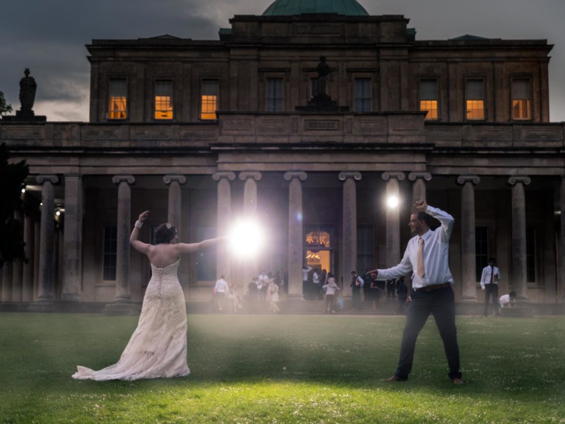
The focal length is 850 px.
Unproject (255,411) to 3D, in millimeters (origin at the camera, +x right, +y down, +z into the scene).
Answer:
(-335, 2508, 10723)

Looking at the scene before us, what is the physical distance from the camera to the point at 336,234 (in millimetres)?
50721

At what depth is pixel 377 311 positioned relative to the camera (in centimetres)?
3952

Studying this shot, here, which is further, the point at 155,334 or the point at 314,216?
the point at 314,216

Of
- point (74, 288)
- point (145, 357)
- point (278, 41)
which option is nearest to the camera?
point (145, 357)

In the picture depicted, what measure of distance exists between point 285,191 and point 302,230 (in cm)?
372

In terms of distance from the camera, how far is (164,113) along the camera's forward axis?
54.4m

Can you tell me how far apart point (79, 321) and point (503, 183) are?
1096 inches

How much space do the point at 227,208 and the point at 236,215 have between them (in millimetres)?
1969

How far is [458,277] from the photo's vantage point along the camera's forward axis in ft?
169

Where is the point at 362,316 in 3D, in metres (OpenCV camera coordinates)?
(3.33, 4.36, 35.47)

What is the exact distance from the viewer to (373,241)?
167ft

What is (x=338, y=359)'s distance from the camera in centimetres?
1707

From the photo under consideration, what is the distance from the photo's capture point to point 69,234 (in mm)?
45645

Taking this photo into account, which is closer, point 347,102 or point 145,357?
point 145,357

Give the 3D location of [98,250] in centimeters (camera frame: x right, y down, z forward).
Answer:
(-1129, 237, 5261)

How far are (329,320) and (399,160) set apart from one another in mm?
14359

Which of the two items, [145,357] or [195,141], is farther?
[195,141]

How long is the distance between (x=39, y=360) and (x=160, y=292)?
4.18 meters

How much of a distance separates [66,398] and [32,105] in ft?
129

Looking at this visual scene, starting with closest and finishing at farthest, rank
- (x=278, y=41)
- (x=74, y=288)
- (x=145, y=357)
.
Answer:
(x=145, y=357) → (x=74, y=288) → (x=278, y=41)

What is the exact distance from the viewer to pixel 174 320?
14.2 meters

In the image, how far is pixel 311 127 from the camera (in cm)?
4514
